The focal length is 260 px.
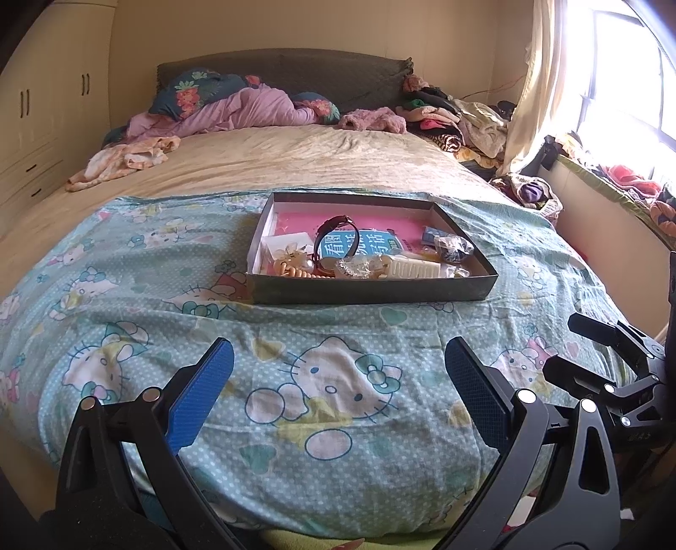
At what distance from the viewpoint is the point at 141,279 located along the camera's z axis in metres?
0.280

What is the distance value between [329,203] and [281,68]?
188.0cm

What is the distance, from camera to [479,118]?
1.481 meters

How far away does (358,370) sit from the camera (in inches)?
8.73

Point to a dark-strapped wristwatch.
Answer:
(338, 237)

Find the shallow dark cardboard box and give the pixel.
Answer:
(372,292)

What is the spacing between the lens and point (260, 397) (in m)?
0.190

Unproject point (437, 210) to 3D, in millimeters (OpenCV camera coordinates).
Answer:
(185, -110, 453)

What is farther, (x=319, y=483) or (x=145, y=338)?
(x=145, y=338)

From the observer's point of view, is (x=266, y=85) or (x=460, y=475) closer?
(x=460, y=475)

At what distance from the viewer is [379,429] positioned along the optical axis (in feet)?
0.592

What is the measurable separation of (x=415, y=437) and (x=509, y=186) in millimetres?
1761

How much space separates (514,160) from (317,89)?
61.32 inches

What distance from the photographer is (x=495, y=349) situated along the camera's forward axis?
0.251 m

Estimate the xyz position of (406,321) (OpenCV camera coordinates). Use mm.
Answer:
(73, 55, 268)

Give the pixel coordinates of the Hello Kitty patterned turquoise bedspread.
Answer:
[209,336]

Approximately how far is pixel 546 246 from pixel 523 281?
0.244 meters

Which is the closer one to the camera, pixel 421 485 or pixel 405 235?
pixel 421 485

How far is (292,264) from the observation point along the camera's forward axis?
0.291 metres

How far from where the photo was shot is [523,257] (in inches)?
15.87
